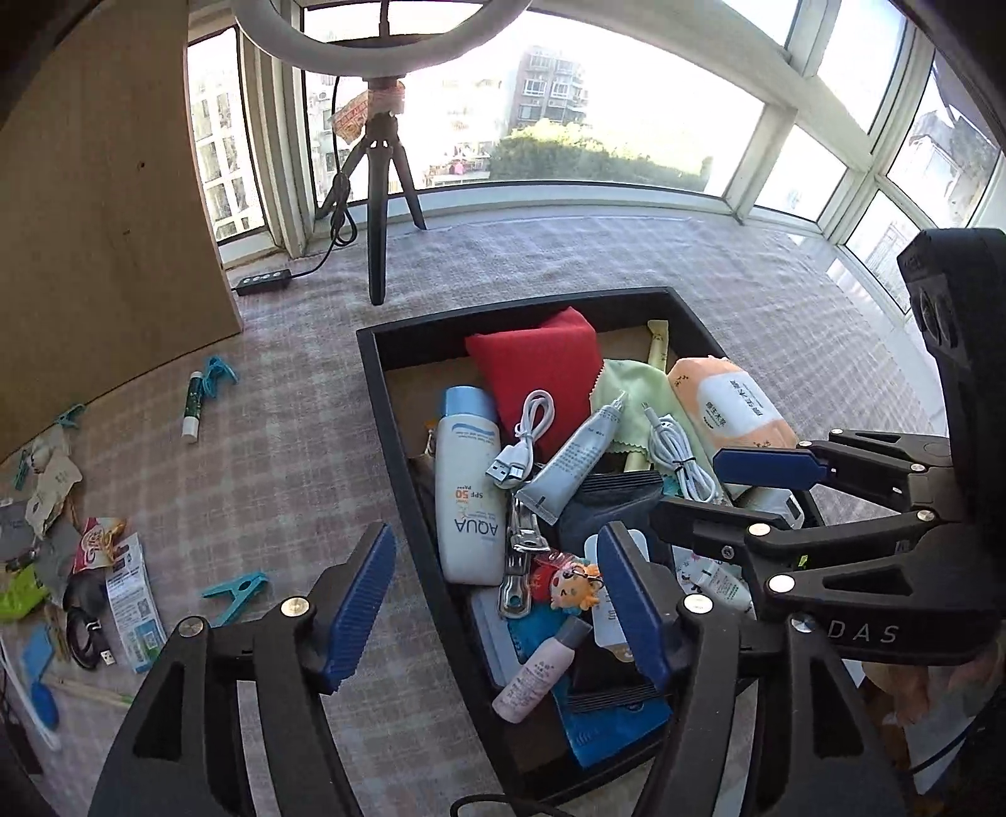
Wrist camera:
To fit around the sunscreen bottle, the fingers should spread 4 cm.
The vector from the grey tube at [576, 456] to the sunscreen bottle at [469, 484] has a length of 7 cm.
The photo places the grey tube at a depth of 23 cm.
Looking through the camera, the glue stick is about 26 cm away.
